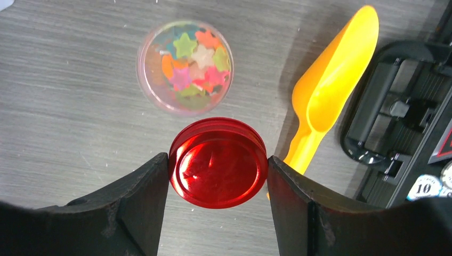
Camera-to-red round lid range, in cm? About 13.5 cm
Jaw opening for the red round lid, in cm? About 5.8 cm
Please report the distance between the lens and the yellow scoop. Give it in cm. About 22.5 cm
